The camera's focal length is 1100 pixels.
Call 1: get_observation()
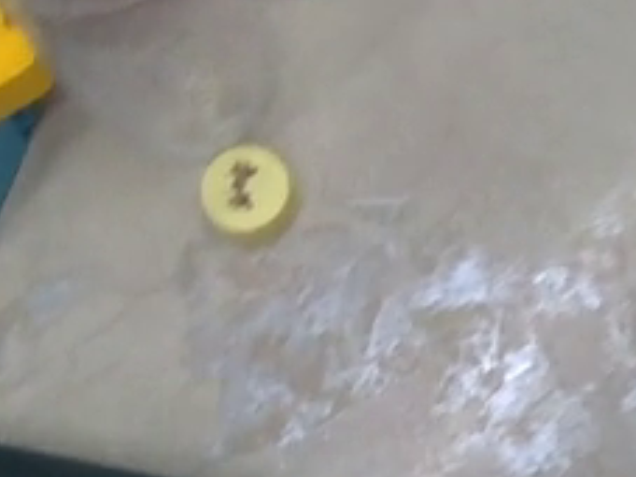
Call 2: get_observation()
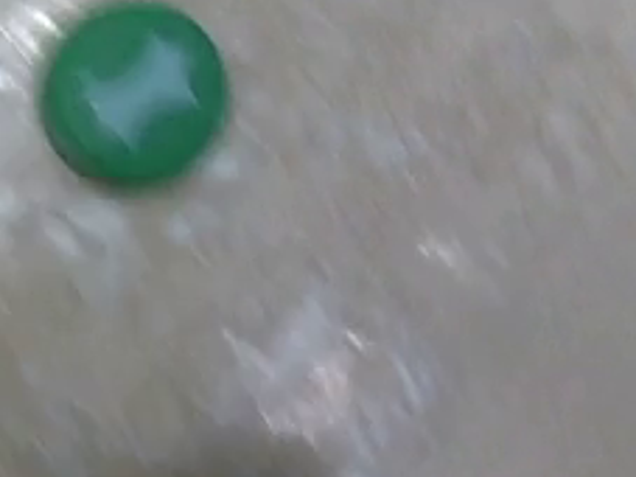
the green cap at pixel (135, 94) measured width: 3.0 cm.
